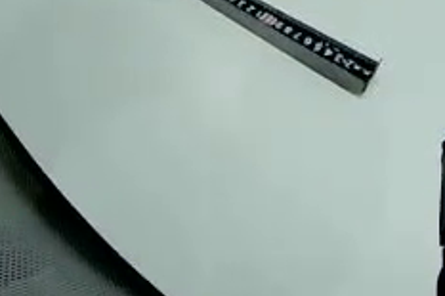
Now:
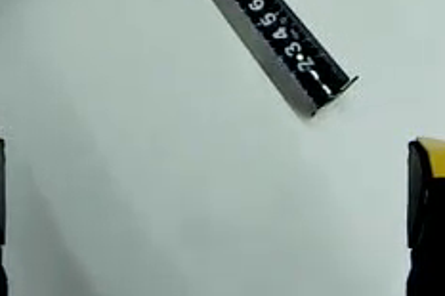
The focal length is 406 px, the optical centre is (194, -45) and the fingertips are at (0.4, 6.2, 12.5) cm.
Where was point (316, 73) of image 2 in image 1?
[357, 66]
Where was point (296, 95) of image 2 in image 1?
[349, 81]
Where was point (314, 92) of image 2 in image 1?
[360, 76]
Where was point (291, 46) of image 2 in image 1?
[337, 56]
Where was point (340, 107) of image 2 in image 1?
[377, 82]
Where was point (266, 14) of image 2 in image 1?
[315, 44]
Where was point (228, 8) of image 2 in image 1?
[292, 49]
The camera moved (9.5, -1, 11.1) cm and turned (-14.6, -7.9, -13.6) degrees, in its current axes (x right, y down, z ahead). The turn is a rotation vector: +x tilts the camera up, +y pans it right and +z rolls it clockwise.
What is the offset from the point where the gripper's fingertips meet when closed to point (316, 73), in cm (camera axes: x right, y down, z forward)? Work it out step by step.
Same point in image 1: (357, 66)
Lens distortion: too large to triangulate
Depth by eye ≈ 17.7 cm
Right of the camera ≈ 5.6 cm
Down from the camera ≈ 5.5 cm
From the fingertips = (right, down, depth) − fingertips = (5.6, 5.5, 17.7) − (0.4, 6.2, 12.5) = (5.2, -0.7, 5.2) cm
Would closing now pinch that exact spot? no
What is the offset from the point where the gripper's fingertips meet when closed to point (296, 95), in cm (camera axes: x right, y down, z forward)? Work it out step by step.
Same point in image 1: (349, 81)
Lens distortion: too large to triangulate
Depth by eye ≈ 18.8 cm
Right of the camera ≈ 5.0 cm
Down from the camera ≈ 6.9 cm
From the fingertips = (right, down, depth) − fingertips = (5.0, 6.9, 18.8) − (0.4, 6.2, 12.5) = (4.6, 0.7, 6.3) cm
Would closing now pinch that exact spot? no
